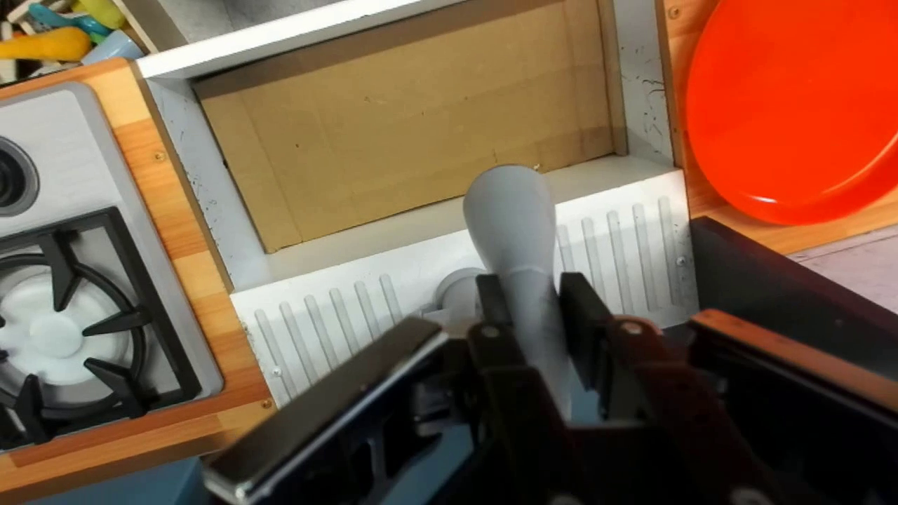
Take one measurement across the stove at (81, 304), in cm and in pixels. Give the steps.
Actual span ≈ 21.2 cm
Edges: (24, 95), (113, 421)
Apparent span = √((113 − 24)² + (421 − 95)²) = 338 px
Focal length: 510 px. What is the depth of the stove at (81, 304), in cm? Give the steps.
Depth = focal length × actual span ÷ apparent span = 510 × 21.2 ÷ 338 = 32.0 cm
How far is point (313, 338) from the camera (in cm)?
37.6
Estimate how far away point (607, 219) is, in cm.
35.6
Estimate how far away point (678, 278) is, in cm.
37.1
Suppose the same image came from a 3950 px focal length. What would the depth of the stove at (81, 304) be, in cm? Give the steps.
Depth = focal length × actual span ÷ apparent span = 3950 × 21.2 ÷ 338 = 247.8 cm
